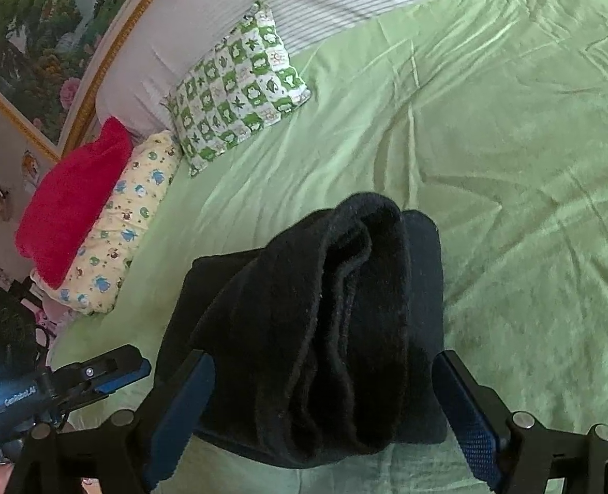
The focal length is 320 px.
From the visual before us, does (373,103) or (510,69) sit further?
(373,103)

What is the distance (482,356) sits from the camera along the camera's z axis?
0.415ft

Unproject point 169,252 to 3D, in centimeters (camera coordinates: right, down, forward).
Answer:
(-23.7, 0.8, 52.5)

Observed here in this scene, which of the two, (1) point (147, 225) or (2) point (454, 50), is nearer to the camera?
(2) point (454, 50)

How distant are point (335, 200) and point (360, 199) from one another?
0.178 m

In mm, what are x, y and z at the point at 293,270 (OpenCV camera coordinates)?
(-4, 9, 130)

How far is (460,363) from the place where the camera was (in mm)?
93

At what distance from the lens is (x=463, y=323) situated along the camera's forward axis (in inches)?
5.68

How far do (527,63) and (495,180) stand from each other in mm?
165

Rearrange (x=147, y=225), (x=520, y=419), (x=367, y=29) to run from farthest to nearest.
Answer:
(x=147, y=225), (x=367, y=29), (x=520, y=419)

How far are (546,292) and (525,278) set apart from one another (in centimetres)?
1.4

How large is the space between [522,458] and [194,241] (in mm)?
486

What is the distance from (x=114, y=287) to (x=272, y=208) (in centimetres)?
46.1

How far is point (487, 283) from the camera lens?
145 millimetres

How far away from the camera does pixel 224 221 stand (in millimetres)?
439

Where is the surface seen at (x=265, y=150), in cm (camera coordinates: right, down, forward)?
(-6.4, -15.7, 50.0)

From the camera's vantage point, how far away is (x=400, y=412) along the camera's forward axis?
0.105 m

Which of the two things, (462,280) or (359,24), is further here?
(359,24)

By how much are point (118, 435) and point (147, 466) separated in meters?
0.012

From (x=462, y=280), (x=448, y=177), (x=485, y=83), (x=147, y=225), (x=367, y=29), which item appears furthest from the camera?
(x=147, y=225)

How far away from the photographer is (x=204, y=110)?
575 millimetres

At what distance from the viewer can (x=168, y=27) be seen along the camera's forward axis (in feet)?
1.649

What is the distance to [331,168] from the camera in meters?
0.352
